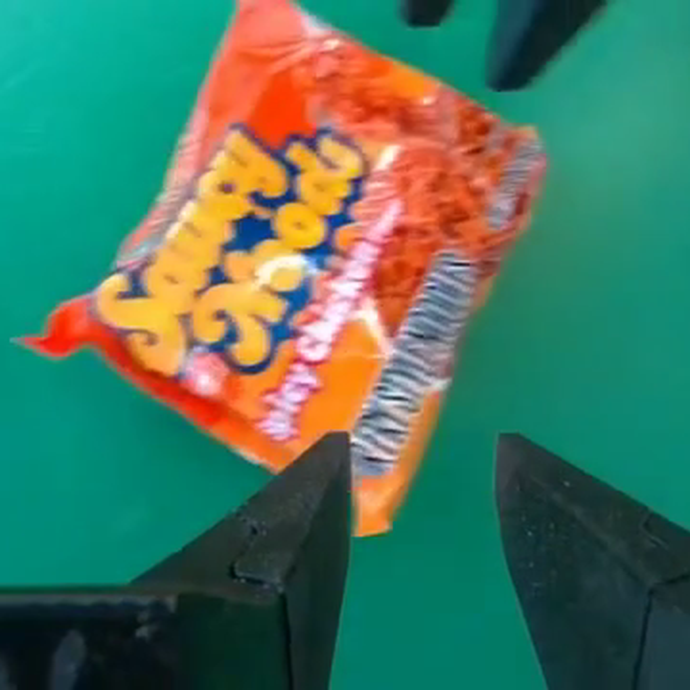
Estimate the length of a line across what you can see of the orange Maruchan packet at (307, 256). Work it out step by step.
True span ≈ 12.5 cm
Endpoints: (209, 430), (414, 70)
Apparent span = √((414 - 209)² + (430 - 70)²) = 414 px
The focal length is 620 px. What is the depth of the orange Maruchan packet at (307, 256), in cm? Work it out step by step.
Depth = focal length · true span / apparent span = 620 · 12.5 / 414 = 18.7 cm
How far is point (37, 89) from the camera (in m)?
0.221
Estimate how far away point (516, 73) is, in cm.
11.7
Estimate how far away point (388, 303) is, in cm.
17.4
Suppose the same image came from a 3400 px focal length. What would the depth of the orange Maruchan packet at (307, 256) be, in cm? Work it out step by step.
Depth = focal length · true span / apparent span = 3400 · 12.5 / 414 = 102.7 cm
